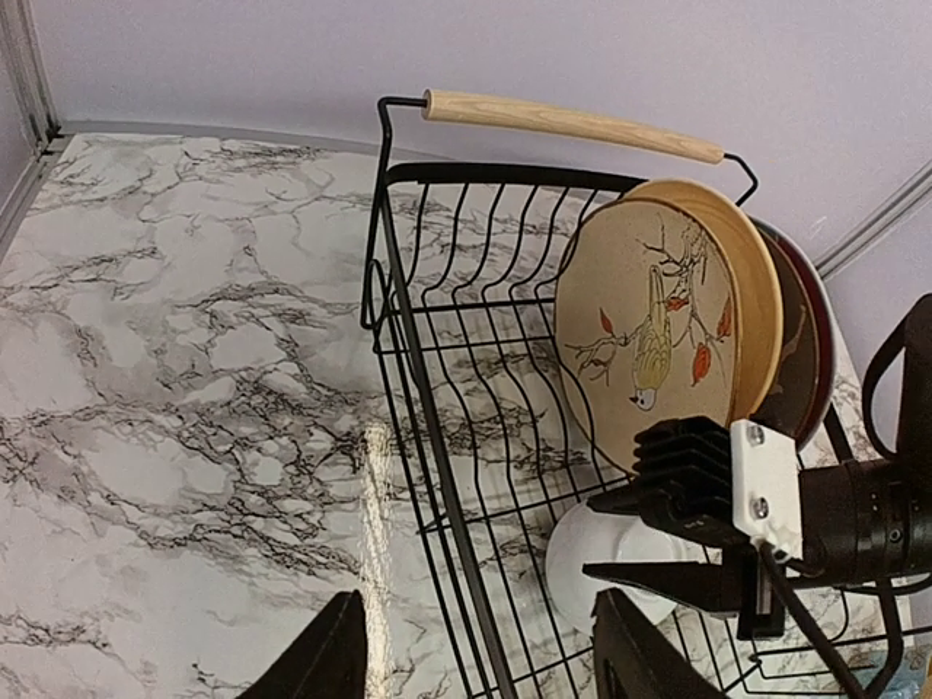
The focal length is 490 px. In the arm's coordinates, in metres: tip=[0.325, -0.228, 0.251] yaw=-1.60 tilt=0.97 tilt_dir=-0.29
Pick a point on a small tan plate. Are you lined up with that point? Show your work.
Small tan plate: pixel (656, 321)
Where the gripper would land if lowered straight down: (357, 608)
Offset right in the image ~ 0.175 m
Offset up in the image ~ 0.181 m
Image right, in the arm's axes = (cos(yaw), sin(yaw)) = (cos(-1.60), sin(-1.60)) = (-0.029, -1.000)
Image up, in the arm's axes = (-sin(yaw), cos(yaw)) = (1.000, -0.029)
Move = offset right * image right + offset up * image up = 0.175 * (-0.029, -1.000) + 0.181 * (1.000, -0.029) = (0.176, -0.180) m
Goal = tip + move = (0.325, -0.228) + (0.176, -0.180) = (0.501, -0.408) m
Distance to move = sqrt(0.176**2 + (-0.180)**2) = 0.252 m
Lined up (within 0.02 m)? 0.252 >= 0.02, so no
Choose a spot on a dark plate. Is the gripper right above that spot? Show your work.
Dark plate: pixel (794, 364)
Where the gripper would land if lowered straight down: (357, 608)
Offset right in the image ~ 0.239 m
Offset up in the image ~ 0.128 m
Image right, in the arm's axes = (cos(yaw), sin(yaw)) = (cos(-1.60), sin(-1.60)) = (-0.029, -1.000)
Image up, in the arm's axes = (-sin(yaw), cos(yaw)) = (1.000, -0.029)
Move = offset right * image right + offset up * image up = 0.239 * (-0.029, -1.000) + 0.128 * (1.000, -0.029) = (0.121, -0.243) m
Goal = tip + move = (0.325, -0.228) + (0.121, -0.243) = (0.446, -0.471) m
Distance to move = sqrt(0.121**2 + (-0.243)**2) = 0.271 m
Lined up (within 0.02 m)? 0.271 >= 0.02, so no
